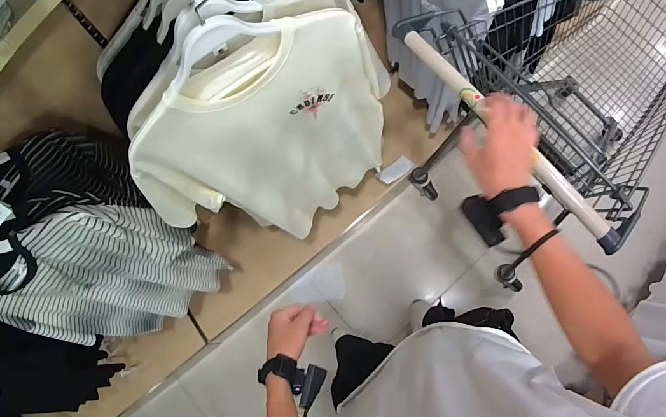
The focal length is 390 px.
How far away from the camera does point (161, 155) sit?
1.912 ft

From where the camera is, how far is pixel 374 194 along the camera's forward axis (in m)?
1.41

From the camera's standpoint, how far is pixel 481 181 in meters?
0.44

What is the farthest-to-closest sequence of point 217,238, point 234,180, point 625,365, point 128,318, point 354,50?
point 217,238, point 128,318, point 234,180, point 354,50, point 625,365

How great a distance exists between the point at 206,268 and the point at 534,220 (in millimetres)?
957

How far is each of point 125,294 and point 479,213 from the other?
33.58 inches

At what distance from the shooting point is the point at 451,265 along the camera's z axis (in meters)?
1.41

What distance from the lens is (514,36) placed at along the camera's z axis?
796 millimetres

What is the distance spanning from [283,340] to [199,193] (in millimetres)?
345

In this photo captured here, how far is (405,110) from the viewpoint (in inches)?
58.63

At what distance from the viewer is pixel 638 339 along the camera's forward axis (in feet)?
0.95

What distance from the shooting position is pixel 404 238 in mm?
1455

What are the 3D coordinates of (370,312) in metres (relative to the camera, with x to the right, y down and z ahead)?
(0.123, 0.385, 1.407)

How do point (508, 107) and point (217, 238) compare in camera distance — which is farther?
point (217, 238)

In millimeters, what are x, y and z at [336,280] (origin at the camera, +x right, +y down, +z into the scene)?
(5, 272, 1478)

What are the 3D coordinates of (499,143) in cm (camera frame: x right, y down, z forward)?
(19.4, -7.3, 42.5)

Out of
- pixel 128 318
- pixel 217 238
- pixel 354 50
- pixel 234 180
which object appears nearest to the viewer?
pixel 354 50

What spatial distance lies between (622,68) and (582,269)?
1.00 metres

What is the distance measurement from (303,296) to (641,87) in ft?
4.63

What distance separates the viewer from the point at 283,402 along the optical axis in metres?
0.48

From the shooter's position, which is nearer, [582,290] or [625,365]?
[625,365]

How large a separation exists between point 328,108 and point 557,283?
0.56 m
